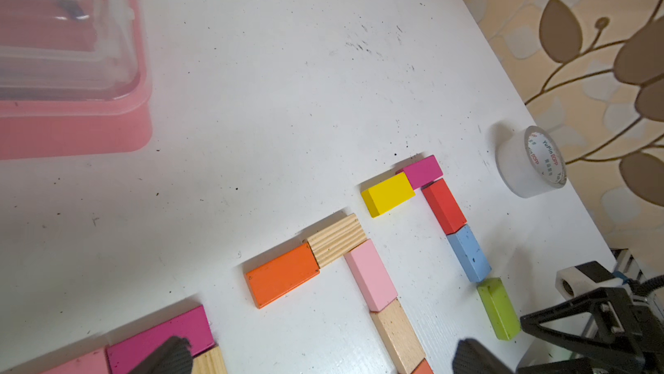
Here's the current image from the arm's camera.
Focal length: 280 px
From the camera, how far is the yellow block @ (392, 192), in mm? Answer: 310 mm
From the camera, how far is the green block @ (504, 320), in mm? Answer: 326 mm
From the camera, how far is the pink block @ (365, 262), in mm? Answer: 269 mm
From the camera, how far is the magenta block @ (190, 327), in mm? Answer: 197 mm
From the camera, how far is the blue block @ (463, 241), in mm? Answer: 335 mm
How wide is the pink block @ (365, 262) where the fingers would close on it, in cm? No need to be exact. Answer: 3 cm
